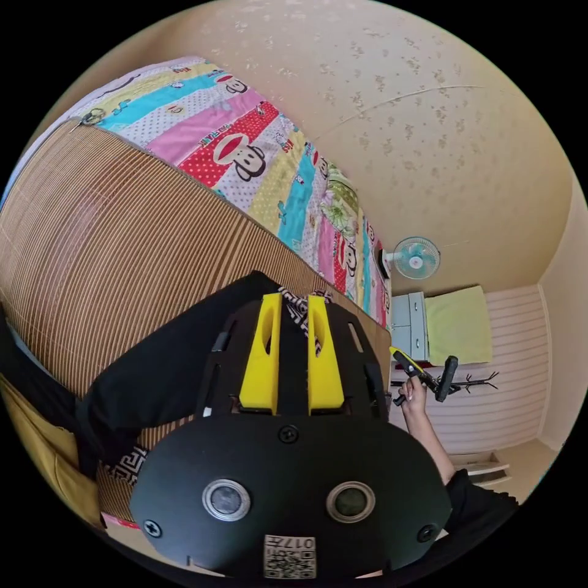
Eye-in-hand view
> 39 centimeters: is the point at (301, 152) farther than that from the camera?
1) Yes 2) No
1
> 12 centimeters: is the point at (150, 310) farther than that from the camera?
1) No 2) Yes
2
> 300 centimeters: is the point at (426, 354) farther than that from the camera?
1) No 2) Yes
1
> 200 centimeters: is the point at (424, 211) farther than that from the camera?
1) No 2) Yes
1
> 430 centimeters: is the point at (423, 320) farther than that from the camera?
1) Yes 2) No
2
> 410 centimeters: is the point at (403, 339) farther than that from the camera?
1) No 2) Yes
1
> Find the depth of the point at (157, 225).
1) 24 centimeters 2) 16 centimeters
1
